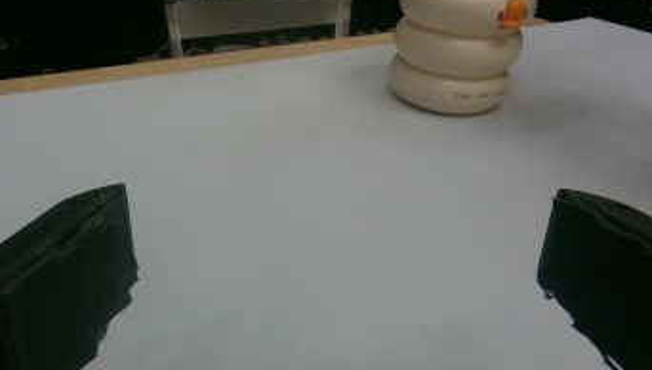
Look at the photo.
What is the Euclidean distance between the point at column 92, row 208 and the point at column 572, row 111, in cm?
about 40.1 cm
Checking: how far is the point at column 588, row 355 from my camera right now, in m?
about 0.180 m
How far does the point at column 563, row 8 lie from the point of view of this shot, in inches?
about 46.7 in
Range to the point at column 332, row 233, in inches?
about 9.1 in
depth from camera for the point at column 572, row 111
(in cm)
about 37.3 cm
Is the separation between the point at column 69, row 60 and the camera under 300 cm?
yes
